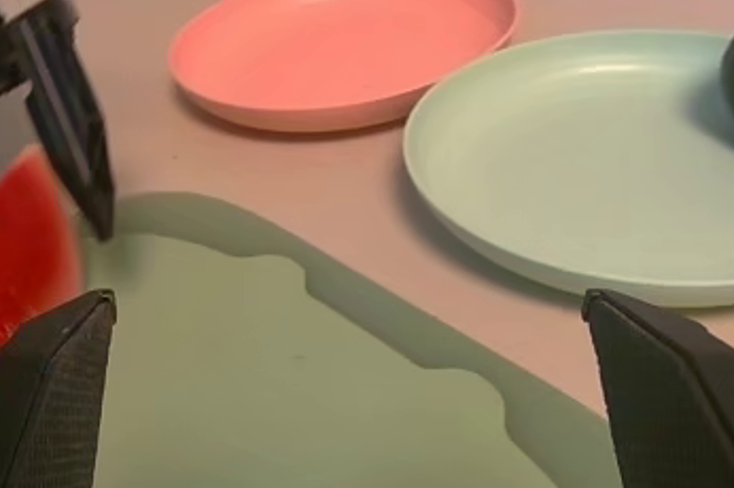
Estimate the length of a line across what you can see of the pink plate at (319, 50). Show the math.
Actual size ≈ 18.4 cm
Edges: (173, 69), (514, 27)
Size in the image = √((514 − 173)² + (69 − 27)²) = 344 px
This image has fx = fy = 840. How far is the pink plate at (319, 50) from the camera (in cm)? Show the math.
Depth = focal length × actual size / size in the image = 840 × 18.4 / 344 = 44.9 cm
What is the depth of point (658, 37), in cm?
40.5
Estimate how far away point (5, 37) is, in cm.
30.5
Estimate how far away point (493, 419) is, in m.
0.263
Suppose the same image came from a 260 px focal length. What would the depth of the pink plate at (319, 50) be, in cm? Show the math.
Depth = focal length × actual size / size in the image = 260 × 18.4 / 344 = 13.9 cm
